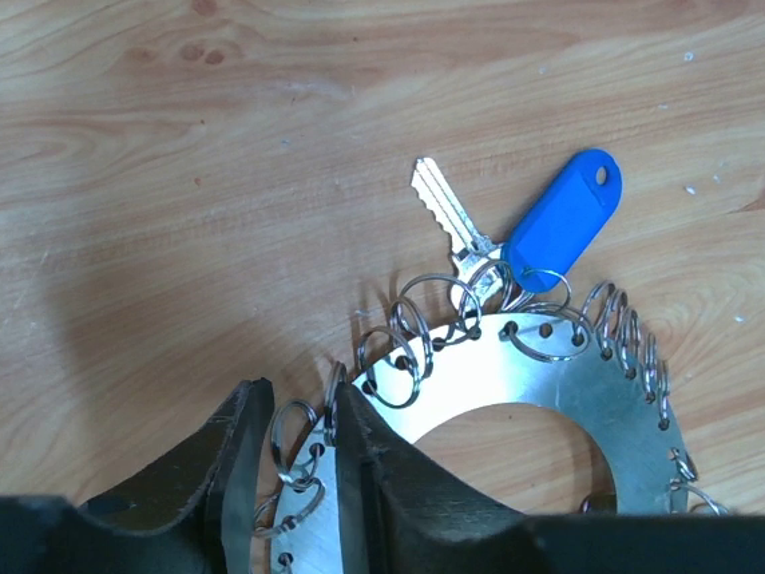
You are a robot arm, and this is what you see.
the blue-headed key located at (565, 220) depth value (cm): 17
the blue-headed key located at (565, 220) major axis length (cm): 5
